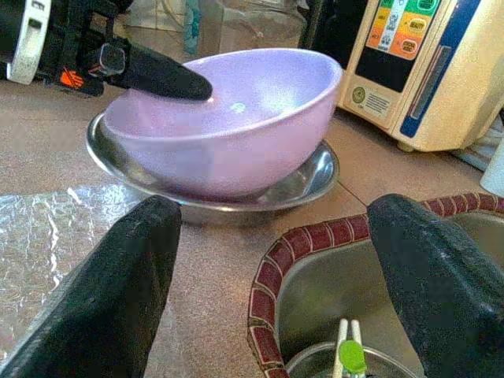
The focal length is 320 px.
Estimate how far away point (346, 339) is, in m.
0.285
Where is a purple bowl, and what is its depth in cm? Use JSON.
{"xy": [230, 145], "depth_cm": 14.3}
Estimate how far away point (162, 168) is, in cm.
16.5
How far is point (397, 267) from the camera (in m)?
0.082
